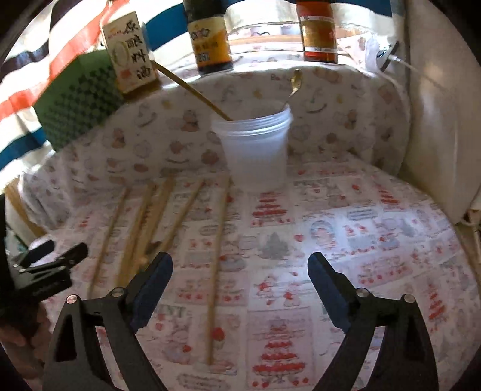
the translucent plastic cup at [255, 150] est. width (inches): 3.0
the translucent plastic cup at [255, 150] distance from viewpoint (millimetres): 195
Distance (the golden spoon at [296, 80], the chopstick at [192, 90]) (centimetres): 12.6
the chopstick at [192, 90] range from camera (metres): 0.192
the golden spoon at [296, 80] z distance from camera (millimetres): 175
